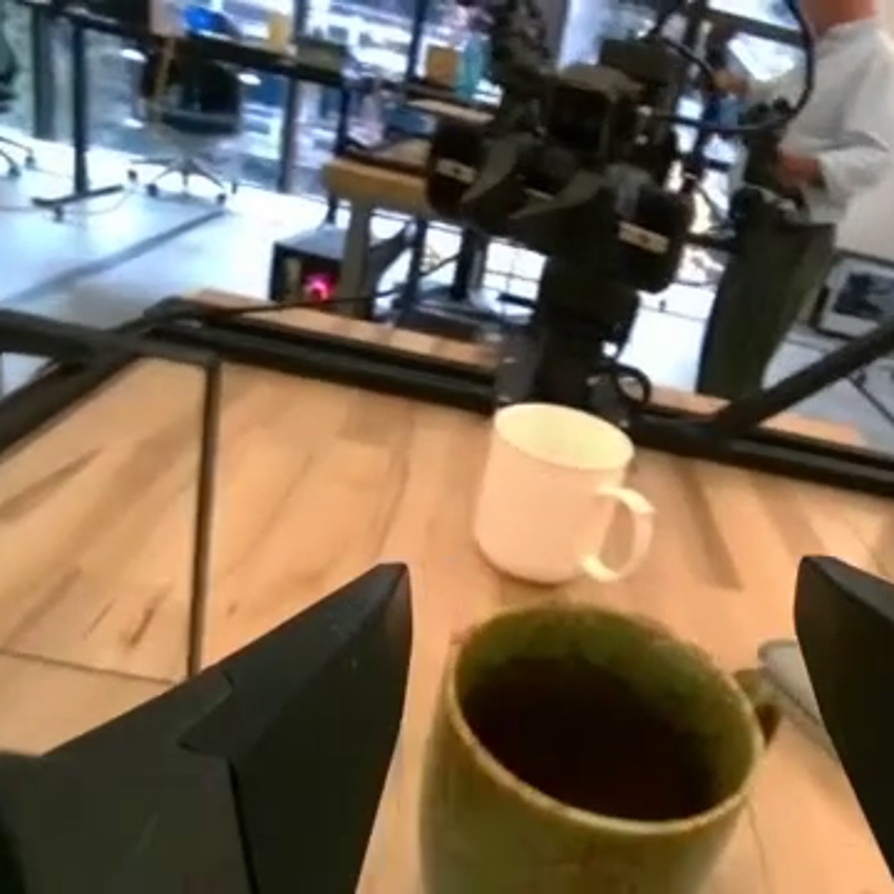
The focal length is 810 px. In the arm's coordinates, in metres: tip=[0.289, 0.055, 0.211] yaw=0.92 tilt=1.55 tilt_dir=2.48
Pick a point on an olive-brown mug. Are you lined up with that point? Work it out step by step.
Olive-brown mug: pixel (592, 736)
Where the gripper would land if lowered straight down: below the image
Error right in the image ≈ 0.044 m
Error up in the image ≈ 0.148 m
Image right, in the arm's axes = (cos(yaw), sin(yaw)) = (cos(0.92), sin(0.92)) = (0.606, 0.796)
Image up, in the arm's axes = (-sin(yaw), cos(yaw)) = (-0.796, 0.606)
Move = error right × image right + error up × image up = 0.044 × (0.606, 0.796) + 0.148 × (-0.796, 0.606) = (-0.091, 0.125) m
Target = tip + move = (0.289, 0.055) + (-0.091, 0.125) = (0.198, 0.180) m
Distance to move = √((-0.091)² + 0.125²) = 0.155 m
Lined up (within 0.02 m)? 0.155 ≥ 0.02, so no
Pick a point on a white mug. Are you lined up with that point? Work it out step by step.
White mug: pixel (557, 492)
Where the gripper would land if lowered straight down: below the image
Error right in the image ≈ 0.032 m
Error up in the image ≈ 0.328 m
Image right, in the arm's axes = (cos(yaw), sin(yaw)) = (cos(0.92), sin(0.92)) = (0.606, 0.796)
Image up, in the arm's axes = (-sin(yaw), cos(yaw)) = (-0.796, 0.606)
Move = error right × image right + error up × image up = 0.032 × (0.606, 0.796) + 0.328 × (-0.796, 0.606) = (-0.242, 0.224) m
Target = tip + move = (0.289, 0.055) + (-0.242, 0.224) = (0.047, 0.279) m
Distance to move = √((-0.242)² + 0.224²) = 0.330 m
Lined up (within 0.02 m)? 0.330 ≥ 0.02, so no
